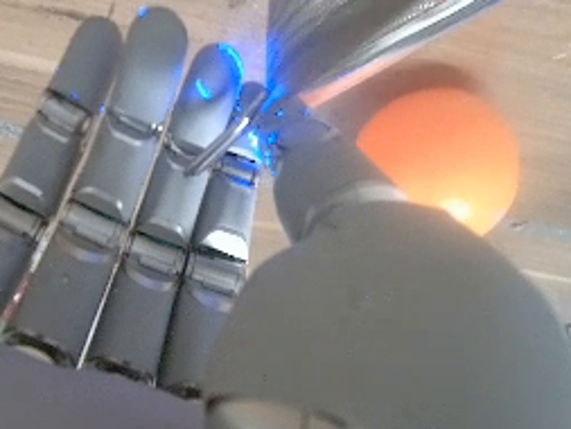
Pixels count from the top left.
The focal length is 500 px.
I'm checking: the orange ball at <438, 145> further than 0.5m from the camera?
No
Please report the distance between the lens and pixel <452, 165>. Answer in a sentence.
The depth of pixel <452, 165> is 24.2cm.
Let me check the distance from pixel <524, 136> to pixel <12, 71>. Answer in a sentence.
The vector from pixel <524, 136> to pixel <12, 71> has a length of 28.7cm.
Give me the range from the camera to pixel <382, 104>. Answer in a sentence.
Relative to the camera, pixel <382, 104> sits at a depth of 28.0cm.
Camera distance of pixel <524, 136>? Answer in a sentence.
The distance between the lens and pixel <524, 136> is 32.1cm.
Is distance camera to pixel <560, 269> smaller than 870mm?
Yes
